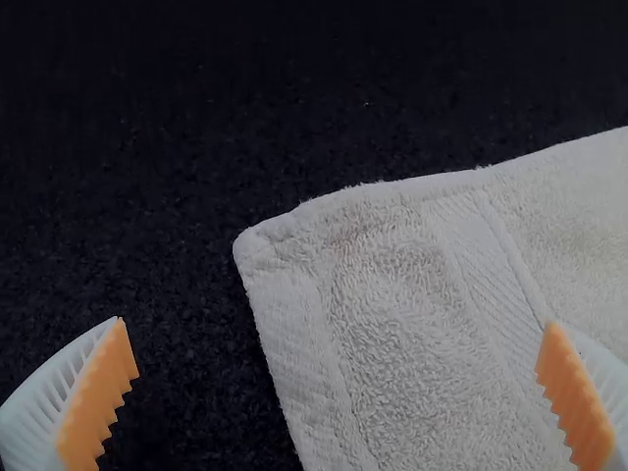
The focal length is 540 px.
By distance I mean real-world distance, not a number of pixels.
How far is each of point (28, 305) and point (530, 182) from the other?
0.17 m

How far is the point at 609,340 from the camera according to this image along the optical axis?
156 mm

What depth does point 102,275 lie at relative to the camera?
0.14 m

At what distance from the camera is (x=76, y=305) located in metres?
0.14

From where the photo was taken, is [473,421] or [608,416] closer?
[608,416]

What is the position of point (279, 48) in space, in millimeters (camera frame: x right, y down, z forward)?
(-24, -75, 193)

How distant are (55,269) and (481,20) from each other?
20.5 centimetres

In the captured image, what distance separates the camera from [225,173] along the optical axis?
6.44 inches

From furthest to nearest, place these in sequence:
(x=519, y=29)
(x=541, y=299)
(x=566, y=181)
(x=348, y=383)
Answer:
1. (x=519, y=29)
2. (x=566, y=181)
3. (x=541, y=299)
4. (x=348, y=383)

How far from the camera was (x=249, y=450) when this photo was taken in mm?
127

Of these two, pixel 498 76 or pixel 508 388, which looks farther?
pixel 498 76

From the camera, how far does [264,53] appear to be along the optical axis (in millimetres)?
191

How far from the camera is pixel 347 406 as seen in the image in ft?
0.44

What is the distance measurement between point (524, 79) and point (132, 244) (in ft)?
0.55

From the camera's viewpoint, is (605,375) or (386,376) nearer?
(605,375)

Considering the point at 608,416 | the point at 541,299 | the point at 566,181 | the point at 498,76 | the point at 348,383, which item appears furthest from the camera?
the point at 498,76

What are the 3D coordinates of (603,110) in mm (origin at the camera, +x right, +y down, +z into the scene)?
(119, -61, 211)

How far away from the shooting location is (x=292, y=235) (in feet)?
0.49

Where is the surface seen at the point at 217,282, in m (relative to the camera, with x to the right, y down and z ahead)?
(-0.035, 0.010, 0.147)

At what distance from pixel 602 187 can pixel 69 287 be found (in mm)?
190

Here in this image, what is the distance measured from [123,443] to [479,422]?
97 millimetres

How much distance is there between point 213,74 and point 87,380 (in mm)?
125

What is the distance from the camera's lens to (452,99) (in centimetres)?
19.5
